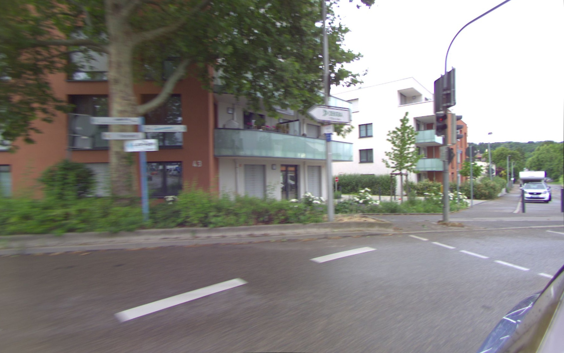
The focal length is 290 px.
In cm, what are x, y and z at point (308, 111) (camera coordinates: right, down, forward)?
(74, -142, 701)

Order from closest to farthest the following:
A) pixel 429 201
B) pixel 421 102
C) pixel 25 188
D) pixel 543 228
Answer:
pixel 25 188
pixel 543 228
pixel 429 201
pixel 421 102

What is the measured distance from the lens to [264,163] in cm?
1751

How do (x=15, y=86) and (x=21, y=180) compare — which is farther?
(x=15, y=86)

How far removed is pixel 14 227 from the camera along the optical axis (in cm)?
568

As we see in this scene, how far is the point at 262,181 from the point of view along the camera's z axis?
17619 mm

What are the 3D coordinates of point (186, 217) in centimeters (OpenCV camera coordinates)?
(-217, 102, 690)

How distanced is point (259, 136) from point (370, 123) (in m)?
23.1

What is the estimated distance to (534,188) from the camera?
23230mm

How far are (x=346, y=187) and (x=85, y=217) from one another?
2899cm

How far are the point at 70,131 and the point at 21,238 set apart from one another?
3.23 metres

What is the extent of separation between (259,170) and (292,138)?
9.36ft

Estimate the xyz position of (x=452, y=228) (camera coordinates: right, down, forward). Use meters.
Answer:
(4.54, 1.38, 7.59)

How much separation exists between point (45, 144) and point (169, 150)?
17.2ft

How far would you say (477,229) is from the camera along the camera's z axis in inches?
293

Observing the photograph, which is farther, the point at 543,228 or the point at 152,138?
the point at 152,138

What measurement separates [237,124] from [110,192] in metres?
7.87

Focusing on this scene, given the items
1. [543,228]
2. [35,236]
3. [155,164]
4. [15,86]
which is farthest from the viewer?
[155,164]

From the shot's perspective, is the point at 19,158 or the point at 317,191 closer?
the point at 19,158

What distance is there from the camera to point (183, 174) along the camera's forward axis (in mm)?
12703

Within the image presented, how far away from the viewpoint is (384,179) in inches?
1176

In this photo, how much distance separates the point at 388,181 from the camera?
29.5 meters

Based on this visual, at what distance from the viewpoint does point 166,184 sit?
15.7 meters
